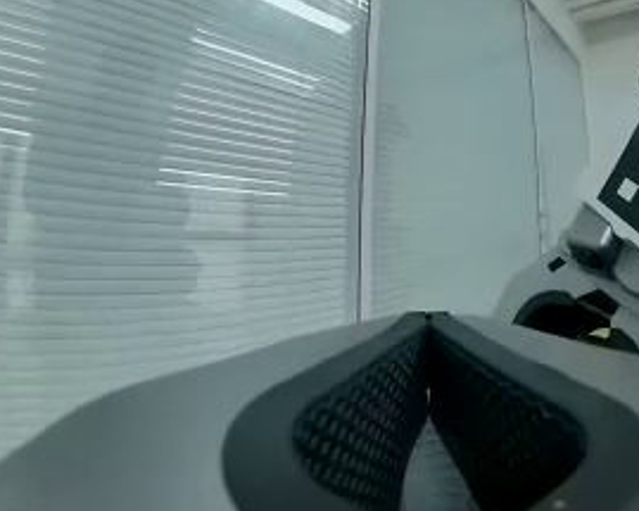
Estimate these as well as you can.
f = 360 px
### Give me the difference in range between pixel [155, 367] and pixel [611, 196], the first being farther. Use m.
0.512 meters

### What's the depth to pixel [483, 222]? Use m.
1.137 meters

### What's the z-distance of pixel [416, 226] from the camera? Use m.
0.939 meters

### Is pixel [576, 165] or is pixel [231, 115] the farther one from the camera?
Pixel [576, 165]

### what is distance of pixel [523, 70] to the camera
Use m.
1.290 meters

